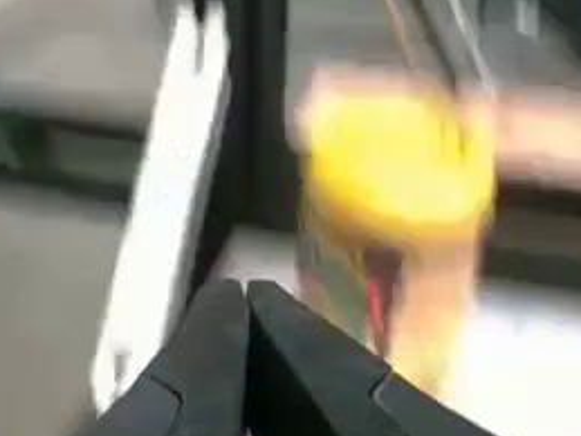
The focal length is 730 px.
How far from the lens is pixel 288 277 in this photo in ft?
1.079

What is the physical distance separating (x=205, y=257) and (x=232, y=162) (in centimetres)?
4.7

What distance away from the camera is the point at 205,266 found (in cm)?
33.5

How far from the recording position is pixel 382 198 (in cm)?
19.0

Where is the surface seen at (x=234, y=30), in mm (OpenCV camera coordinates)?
(-23, -74, 284)

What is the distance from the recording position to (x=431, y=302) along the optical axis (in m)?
0.205

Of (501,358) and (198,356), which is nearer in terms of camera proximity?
(198,356)

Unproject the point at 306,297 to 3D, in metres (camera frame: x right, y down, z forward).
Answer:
(0.004, 0.024, 0.228)

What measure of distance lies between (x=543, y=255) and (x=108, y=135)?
8.91 inches

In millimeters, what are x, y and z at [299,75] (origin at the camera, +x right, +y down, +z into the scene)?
(3, -60, 309)

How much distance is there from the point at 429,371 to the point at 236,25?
147mm

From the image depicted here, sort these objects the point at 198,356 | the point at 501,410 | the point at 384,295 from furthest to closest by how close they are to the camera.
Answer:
the point at 501,410, the point at 384,295, the point at 198,356

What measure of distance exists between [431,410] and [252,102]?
243 mm

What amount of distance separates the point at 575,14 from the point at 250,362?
0.209 m

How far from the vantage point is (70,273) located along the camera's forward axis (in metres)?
0.342

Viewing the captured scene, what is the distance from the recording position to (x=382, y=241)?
191mm

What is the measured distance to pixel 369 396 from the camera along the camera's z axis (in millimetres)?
72

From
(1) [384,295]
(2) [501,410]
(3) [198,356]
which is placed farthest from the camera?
(2) [501,410]

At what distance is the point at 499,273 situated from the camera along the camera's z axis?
32.8 centimetres

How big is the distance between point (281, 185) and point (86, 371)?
0.116 metres

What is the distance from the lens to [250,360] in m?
0.084
